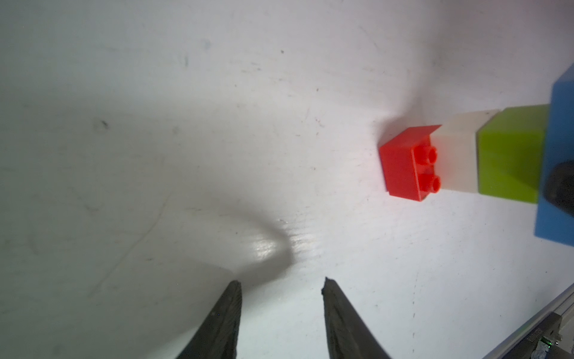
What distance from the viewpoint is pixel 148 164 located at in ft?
0.24

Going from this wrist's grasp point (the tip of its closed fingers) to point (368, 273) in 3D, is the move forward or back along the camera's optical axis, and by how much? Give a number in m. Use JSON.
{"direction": "forward", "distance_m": 0.036}

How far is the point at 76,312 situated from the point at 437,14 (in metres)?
0.22

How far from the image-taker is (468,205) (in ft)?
0.55

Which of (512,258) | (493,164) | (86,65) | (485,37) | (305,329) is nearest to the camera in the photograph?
(86,65)

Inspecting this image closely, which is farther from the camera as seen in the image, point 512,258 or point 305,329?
point 512,258

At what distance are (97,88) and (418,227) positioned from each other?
187 mm

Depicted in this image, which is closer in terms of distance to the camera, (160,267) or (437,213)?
(160,267)

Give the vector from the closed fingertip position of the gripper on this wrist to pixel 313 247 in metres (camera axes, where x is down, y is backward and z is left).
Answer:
(-0.014, -0.015, -0.016)

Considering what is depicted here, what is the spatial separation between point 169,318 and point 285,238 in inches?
2.32

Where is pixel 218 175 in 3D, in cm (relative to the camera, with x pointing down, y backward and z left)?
(-0.1, -8.5, 2.8)

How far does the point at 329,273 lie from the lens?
0.12 m

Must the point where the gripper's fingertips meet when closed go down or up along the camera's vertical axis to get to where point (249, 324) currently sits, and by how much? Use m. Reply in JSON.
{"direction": "down", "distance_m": 0.019}

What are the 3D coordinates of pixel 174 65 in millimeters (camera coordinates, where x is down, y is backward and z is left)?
(-38, -73, 40)

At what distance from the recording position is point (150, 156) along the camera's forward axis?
0.07 meters

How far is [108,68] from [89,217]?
0.05 metres

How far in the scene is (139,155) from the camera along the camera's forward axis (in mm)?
73

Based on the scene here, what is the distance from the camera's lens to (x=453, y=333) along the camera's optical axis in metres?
0.19

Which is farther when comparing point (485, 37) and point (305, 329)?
point (485, 37)

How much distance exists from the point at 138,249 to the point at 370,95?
0.13 metres

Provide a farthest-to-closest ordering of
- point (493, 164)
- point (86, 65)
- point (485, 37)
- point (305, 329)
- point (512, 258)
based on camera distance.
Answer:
1. point (512, 258)
2. point (485, 37)
3. point (305, 329)
4. point (493, 164)
5. point (86, 65)

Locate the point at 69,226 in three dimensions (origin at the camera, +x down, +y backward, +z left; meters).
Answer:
(0.016, -0.068, 0.073)

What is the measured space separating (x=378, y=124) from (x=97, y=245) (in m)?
0.14

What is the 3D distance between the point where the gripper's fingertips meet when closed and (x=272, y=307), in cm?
1.8

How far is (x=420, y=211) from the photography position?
0.14 metres

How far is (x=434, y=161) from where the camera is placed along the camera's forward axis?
104 millimetres

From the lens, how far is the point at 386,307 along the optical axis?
5.67 inches
